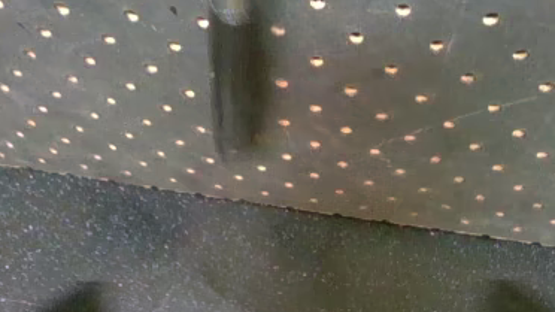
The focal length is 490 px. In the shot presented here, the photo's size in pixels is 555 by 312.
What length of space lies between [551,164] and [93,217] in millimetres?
239

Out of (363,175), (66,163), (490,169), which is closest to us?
(490,169)

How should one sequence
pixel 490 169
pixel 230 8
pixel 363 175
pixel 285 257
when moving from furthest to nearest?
1. pixel 285 257
2. pixel 363 175
3. pixel 490 169
4. pixel 230 8

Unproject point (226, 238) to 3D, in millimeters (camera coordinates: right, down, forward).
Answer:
(-28, 45, 274)

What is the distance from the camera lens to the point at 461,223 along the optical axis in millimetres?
255

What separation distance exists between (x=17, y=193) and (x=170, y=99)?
0.14 metres

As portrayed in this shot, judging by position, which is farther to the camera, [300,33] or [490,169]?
[490,169]

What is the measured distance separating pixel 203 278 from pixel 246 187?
5.4cm

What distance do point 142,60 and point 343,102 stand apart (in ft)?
0.27

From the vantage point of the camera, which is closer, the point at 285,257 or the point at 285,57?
the point at 285,57

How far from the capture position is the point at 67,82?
0.22 meters

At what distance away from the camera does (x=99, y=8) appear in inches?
7.01

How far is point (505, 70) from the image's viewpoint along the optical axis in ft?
0.54

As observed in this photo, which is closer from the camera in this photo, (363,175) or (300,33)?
(300,33)

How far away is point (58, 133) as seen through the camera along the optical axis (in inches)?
10.21

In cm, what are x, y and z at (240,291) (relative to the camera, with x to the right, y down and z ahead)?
(-1.9, 7.1, 26.1)

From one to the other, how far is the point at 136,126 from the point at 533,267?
0.21 m

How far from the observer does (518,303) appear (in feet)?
0.29

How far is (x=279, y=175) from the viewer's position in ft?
0.83

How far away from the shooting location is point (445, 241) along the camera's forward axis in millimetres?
262

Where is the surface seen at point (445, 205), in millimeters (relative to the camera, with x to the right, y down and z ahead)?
(85, 25, 245)

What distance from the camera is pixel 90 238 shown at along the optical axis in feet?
0.92

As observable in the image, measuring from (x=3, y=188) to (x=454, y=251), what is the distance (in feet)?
0.86
